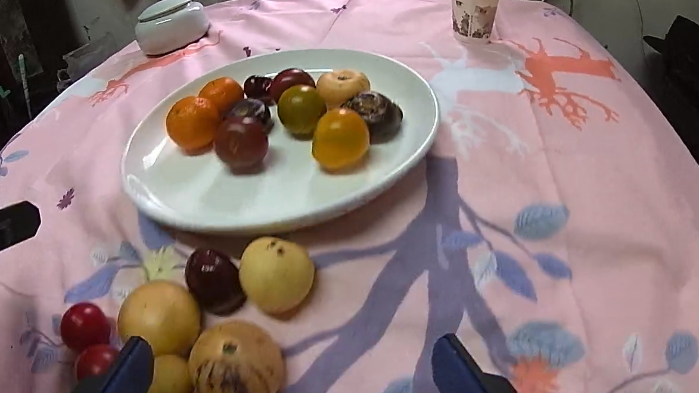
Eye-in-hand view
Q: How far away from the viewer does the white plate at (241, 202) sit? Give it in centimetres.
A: 25.1 centimetres from the camera.
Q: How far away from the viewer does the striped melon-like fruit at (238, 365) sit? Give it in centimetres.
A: 14.4 centimetres from the camera.
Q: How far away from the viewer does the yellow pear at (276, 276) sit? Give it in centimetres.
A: 17.3 centimetres from the camera.
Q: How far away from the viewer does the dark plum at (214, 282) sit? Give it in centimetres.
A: 19.0 centimetres from the camera.
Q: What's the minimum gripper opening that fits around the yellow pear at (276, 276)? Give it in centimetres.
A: Something like 3.8 centimetres.
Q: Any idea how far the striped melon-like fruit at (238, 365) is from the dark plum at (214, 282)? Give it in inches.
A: Just about 2.3 inches.
